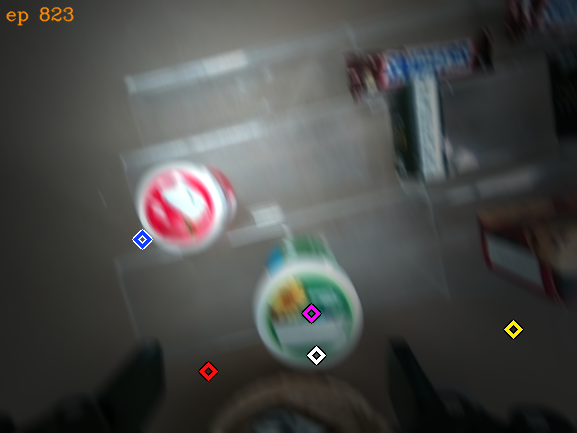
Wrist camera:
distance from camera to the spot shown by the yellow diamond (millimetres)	438
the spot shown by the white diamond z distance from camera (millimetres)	195
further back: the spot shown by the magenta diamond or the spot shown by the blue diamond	spot shown by the blue diamond
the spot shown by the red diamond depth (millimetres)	443
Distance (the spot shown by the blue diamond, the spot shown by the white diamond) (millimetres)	293
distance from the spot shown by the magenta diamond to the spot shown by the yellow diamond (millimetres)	360
